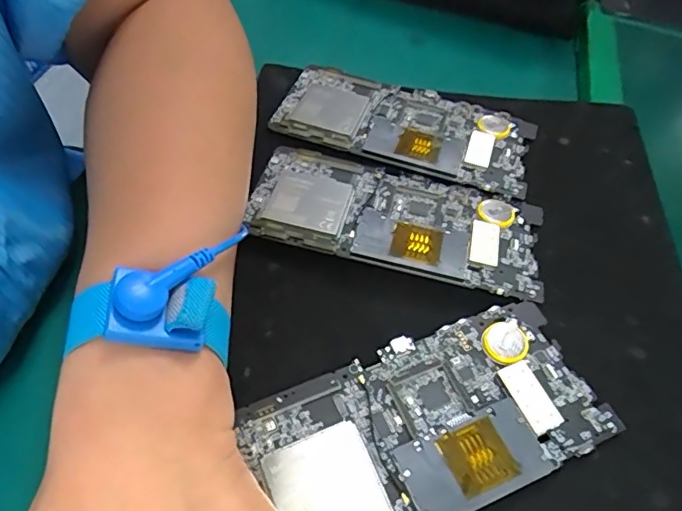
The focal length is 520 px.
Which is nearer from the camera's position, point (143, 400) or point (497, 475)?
point (143, 400)

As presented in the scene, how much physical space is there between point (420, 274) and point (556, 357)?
72mm

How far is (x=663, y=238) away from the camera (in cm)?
27.8

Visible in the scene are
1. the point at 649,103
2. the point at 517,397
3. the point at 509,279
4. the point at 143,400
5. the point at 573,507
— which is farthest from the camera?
the point at 649,103

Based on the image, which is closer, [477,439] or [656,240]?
[477,439]

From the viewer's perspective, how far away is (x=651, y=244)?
0.909 ft

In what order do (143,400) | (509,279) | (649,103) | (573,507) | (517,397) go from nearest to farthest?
(143,400) → (573,507) → (517,397) → (509,279) → (649,103)

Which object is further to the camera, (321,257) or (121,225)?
(321,257)

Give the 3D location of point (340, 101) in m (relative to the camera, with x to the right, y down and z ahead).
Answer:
(0.000, -0.097, 0.328)

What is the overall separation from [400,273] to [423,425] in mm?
74

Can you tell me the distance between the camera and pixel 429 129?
31.7 cm

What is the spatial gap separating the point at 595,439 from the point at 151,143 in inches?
8.63

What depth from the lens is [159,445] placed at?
0.166m

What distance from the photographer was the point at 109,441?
0.534 ft

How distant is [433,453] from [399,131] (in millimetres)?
187

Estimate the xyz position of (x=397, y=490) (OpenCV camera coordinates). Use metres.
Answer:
(0.022, 0.092, 0.203)

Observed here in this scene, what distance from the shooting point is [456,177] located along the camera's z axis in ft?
0.969

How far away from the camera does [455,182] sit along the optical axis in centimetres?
29.5

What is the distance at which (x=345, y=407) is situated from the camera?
0.222 meters

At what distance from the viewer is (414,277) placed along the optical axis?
0.843ft

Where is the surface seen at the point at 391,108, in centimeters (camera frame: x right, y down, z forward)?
(3.2, -9.2, 32.7)

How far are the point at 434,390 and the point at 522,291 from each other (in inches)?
2.69

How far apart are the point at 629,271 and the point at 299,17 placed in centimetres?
32.7
